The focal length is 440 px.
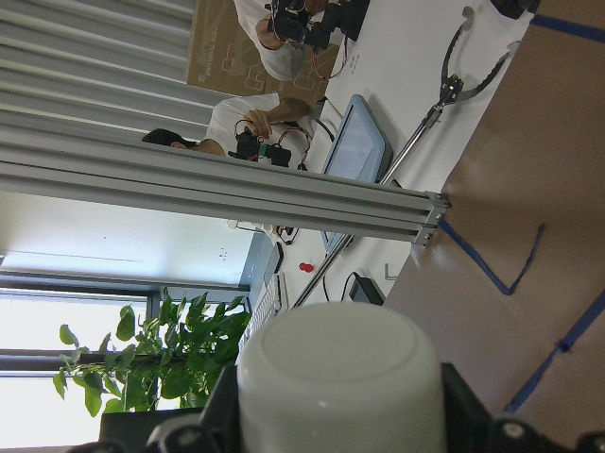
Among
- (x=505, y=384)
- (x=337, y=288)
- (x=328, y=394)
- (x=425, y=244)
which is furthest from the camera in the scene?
(x=337, y=288)

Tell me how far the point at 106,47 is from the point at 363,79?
8.447ft

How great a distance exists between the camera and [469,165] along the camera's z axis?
1.713ft

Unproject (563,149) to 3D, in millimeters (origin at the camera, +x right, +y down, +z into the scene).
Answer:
(243, -72, 411)

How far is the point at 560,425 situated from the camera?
0.384 meters

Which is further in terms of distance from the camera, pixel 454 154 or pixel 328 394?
pixel 454 154

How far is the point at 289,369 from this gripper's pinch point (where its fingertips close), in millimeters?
54

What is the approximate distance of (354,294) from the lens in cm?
84.2

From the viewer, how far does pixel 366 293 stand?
80.7cm

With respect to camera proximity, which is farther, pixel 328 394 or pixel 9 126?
pixel 9 126

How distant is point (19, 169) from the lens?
0.389m

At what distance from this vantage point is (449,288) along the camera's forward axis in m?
0.534

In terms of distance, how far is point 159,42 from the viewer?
117.00 inches

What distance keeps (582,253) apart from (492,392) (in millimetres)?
173

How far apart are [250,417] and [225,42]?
2.822 m

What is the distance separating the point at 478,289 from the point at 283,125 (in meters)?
1.079

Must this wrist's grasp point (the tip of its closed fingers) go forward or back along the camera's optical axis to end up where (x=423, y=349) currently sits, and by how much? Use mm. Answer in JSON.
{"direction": "back", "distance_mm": 40}

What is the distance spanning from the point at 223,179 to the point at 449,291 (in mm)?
299

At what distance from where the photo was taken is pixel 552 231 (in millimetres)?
413

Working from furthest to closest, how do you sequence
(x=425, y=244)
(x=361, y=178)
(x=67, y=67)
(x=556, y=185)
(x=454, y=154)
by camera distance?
(x=67, y=67) > (x=361, y=178) > (x=454, y=154) > (x=425, y=244) > (x=556, y=185)

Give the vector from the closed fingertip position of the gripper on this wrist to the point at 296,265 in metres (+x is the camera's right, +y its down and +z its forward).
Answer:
(-0.034, 0.051, 1.054)

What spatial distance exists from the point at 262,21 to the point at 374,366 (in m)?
1.379

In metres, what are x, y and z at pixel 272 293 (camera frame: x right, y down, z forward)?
(-0.094, 0.196, 1.295)

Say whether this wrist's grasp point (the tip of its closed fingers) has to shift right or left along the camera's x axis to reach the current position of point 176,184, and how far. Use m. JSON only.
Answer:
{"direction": "left", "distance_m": 0.139}

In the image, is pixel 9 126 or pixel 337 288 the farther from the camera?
pixel 337 288

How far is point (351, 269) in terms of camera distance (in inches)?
36.43

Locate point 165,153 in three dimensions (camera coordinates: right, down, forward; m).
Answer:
(-0.135, -0.071, 0.427)
